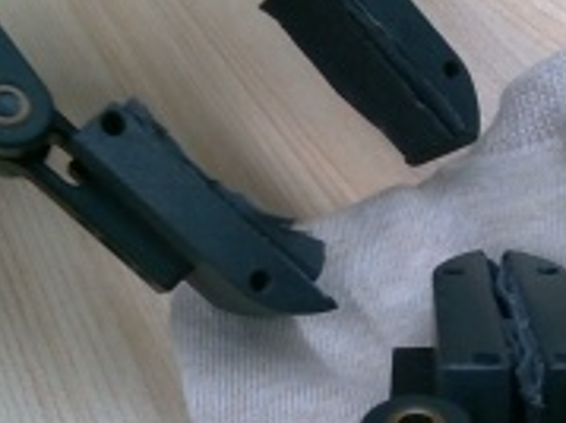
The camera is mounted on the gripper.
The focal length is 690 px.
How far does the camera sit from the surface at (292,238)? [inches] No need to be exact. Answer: 4 inches
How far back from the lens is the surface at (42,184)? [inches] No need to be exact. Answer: 4 inches
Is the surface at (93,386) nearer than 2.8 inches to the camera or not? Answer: Nope
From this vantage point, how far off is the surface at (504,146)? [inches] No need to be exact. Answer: 4 inches
